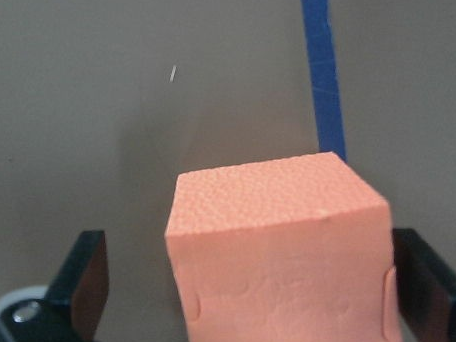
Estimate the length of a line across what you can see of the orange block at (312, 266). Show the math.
Actual size ≈ 5.6 cm
Endpoints: (176, 281), (392, 258)
Apparent size = √((392 - 176)² + (281 - 258)²) = 217 px
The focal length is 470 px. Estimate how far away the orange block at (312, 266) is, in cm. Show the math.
Distance = focal length · actual size / apparent size = 470 · 5.6 / 217 = 12.1 cm
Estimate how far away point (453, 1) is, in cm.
16.9
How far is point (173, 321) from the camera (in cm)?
19.1
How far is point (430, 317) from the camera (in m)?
0.12
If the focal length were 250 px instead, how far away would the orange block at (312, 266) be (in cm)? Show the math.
Distance = focal length · actual size / apparent size = 250 · 5.6 / 217 = 6.5 cm
